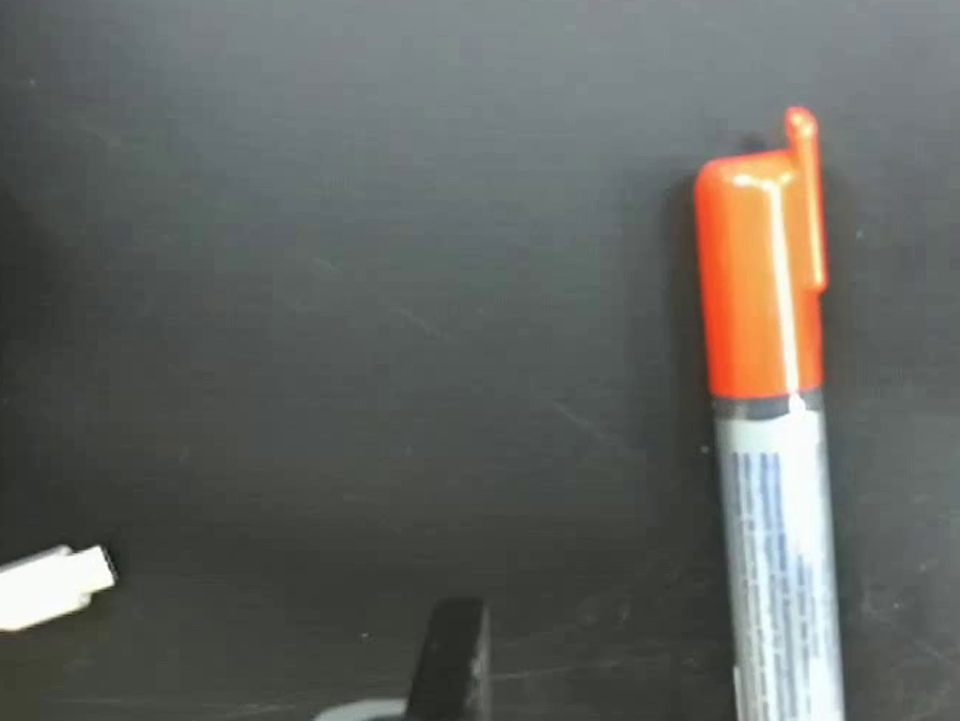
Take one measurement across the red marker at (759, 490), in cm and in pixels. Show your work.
Actual size ≈ 1.8 cm
Endpoints: (720, 493), (829, 486)
Size in pixels = √((829 − 720)² + (493 − 486)²) = 109 px
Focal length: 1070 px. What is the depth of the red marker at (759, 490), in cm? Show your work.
Distance from the camera = focal length × actual size / size in pixels = 1070 × 1.8 / 109 = 17.7 cm
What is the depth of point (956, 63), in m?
0.168
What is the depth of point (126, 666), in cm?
21.1
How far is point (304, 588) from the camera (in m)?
0.203
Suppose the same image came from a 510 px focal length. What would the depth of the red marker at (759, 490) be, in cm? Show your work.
Distance from the camera = focal length × actual size / size in pixels = 510 × 1.8 / 109 = 8.4 cm
